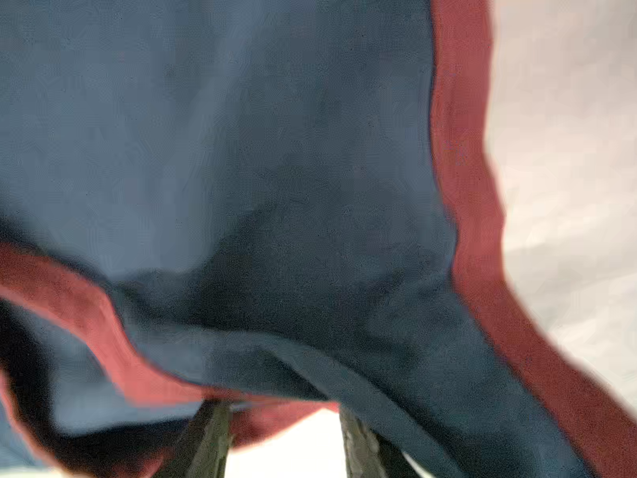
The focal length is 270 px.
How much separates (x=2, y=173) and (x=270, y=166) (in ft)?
0.289

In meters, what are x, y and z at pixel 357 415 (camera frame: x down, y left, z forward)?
(0.047, -0.010, 0.077)

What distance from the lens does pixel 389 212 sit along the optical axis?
0.093 m

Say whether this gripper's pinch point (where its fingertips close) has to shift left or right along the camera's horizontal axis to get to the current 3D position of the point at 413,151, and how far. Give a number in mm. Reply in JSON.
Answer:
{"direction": "right", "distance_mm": 40}

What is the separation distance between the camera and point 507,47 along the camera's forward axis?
79 millimetres

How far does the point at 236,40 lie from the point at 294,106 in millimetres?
23

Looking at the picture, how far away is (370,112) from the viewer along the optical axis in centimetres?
8.4

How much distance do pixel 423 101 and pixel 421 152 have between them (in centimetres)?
1.4

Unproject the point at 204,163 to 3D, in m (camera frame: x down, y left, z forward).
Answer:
(-0.023, 0.037, 0.083)

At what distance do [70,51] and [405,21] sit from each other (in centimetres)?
9.6

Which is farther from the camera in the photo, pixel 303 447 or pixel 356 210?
pixel 303 447

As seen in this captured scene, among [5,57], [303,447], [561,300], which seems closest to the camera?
[5,57]

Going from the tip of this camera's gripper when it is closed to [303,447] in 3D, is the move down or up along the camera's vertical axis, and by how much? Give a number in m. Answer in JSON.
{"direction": "down", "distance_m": 0.044}

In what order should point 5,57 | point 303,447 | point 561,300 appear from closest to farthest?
point 5,57 < point 561,300 < point 303,447

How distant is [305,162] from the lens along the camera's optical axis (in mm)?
87

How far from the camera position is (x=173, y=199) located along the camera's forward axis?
0.280ft

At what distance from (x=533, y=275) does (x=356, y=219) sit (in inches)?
2.52

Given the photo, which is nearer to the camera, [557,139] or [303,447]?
[557,139]

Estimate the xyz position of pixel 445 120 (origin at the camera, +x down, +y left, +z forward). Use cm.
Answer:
(-3.4, -3.8, 8.5)

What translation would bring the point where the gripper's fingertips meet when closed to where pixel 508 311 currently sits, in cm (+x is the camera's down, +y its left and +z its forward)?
(-2.6, -7.8, 1.0)

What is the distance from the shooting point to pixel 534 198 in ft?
0.303

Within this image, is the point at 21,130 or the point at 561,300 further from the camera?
the point at 561,300

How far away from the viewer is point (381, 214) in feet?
0.307

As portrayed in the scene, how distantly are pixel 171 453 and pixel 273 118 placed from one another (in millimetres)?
87

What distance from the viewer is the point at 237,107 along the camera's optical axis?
7.9cm

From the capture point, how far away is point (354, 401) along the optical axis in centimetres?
8.1

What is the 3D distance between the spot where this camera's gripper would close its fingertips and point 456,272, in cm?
7.1
